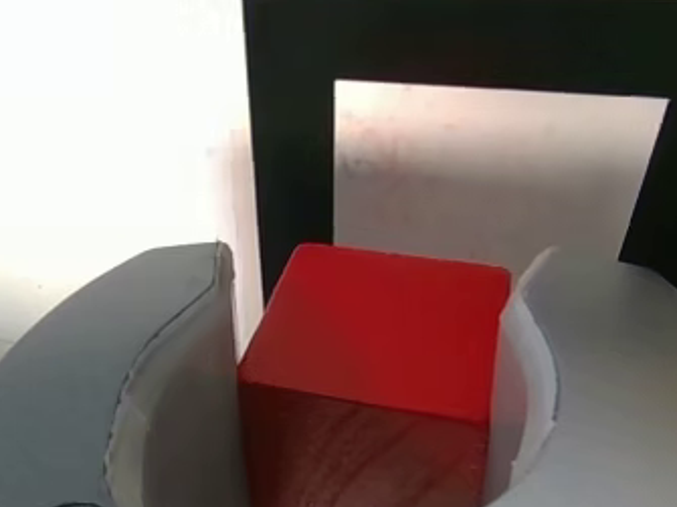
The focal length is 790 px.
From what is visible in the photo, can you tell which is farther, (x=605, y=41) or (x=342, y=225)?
(x=342, y=225)

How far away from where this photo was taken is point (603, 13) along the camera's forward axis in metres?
0.15

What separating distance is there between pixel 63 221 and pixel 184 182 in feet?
0.12

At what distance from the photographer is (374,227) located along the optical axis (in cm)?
18.1

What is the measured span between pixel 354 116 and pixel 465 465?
0.258 feet

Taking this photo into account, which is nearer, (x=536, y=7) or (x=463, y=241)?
(x=536, y=7)

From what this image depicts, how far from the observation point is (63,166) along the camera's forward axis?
18.5cm

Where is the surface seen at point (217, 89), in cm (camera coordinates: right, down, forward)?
(-2.6, -3.4, 16.7)

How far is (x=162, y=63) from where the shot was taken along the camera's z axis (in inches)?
6.47

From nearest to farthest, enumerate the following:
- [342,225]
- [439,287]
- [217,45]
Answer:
[439,287], [217,45], [342,225]

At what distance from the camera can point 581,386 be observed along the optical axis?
0.272ft

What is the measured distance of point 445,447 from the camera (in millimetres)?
114

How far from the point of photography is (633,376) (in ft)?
0.28

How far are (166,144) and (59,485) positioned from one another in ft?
0.37

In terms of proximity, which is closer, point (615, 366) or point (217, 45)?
point (615, 366)

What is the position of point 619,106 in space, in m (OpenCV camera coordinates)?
(0.051, -0.027, 0.155)

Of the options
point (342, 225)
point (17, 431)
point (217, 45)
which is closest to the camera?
point (17, 431)

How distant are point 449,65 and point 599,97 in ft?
0.09

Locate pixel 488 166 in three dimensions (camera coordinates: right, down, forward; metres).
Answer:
(0.030, -0.017, 0.167)

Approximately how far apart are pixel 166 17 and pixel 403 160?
2.21 inches

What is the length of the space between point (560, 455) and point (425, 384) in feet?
0.14

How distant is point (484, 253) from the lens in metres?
0.18

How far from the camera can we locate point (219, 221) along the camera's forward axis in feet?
0.62
